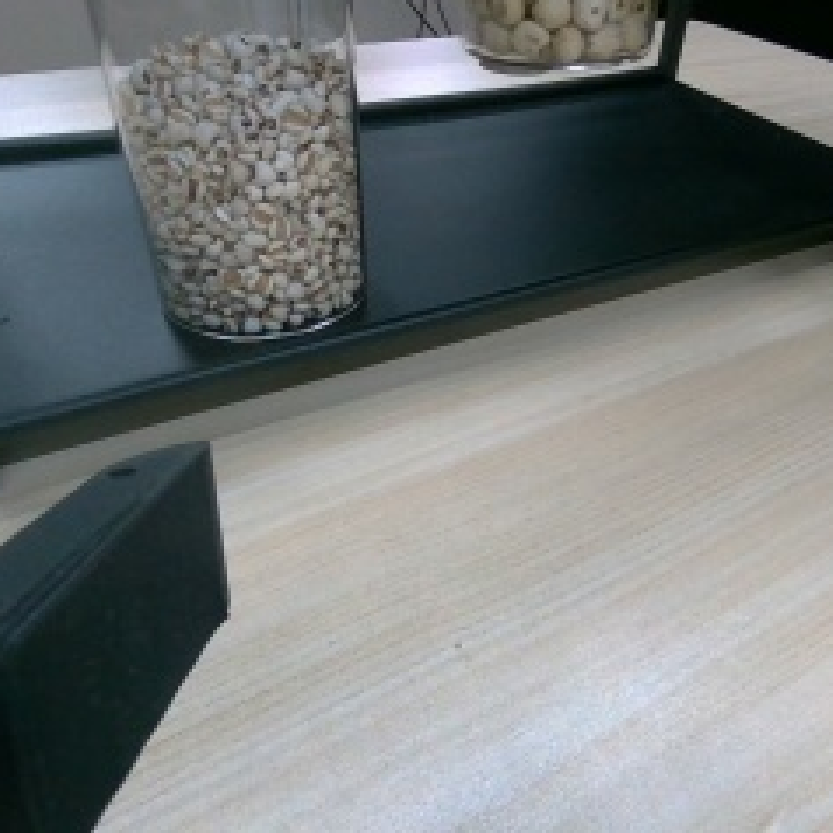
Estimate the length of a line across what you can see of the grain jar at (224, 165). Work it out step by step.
Real size ≈ 6.2 cm
Edges: (130, 169), (358, 160)
Size in the image = √((358 − 130)² + (169 − 160)²) = 228 px
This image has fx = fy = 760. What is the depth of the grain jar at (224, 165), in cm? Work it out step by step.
Depth = focal length × real size ÷ size in the image = 760 × 6.2 ÷ 228 = 20.7 cm
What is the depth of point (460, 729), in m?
0.154
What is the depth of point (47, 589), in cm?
6.3
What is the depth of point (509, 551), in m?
0.192
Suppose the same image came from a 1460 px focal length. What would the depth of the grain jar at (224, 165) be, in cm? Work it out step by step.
Depth = focal length × real size ÷ size in the image = 1460 × 6.2 ÷ 228 = 39.7 cm
